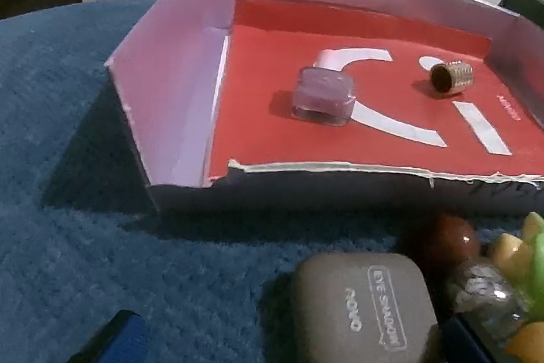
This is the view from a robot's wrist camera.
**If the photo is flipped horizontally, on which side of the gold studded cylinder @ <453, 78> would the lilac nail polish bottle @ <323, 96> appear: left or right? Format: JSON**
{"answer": "right"}

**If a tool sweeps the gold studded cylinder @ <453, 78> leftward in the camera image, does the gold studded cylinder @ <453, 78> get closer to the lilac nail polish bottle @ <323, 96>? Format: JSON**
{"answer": "yes"}

